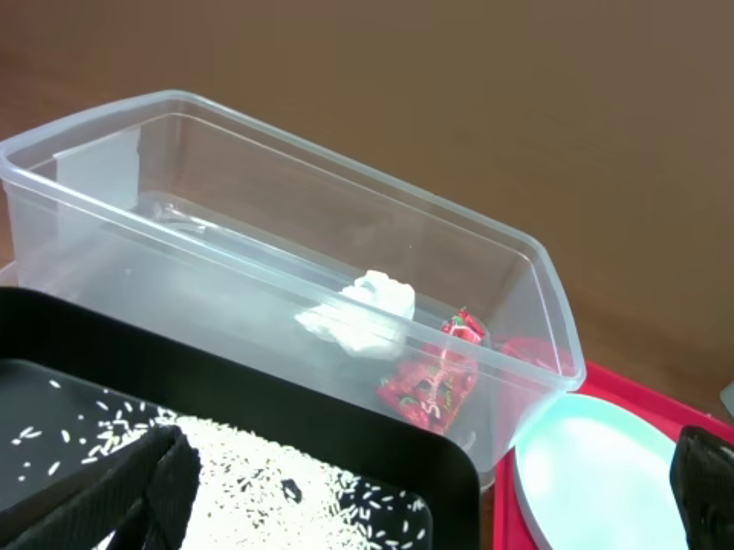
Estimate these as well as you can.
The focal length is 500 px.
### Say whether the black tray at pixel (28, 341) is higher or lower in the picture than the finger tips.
higher

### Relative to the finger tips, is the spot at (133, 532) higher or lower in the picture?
lower

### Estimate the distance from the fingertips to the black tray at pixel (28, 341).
26.4 cm

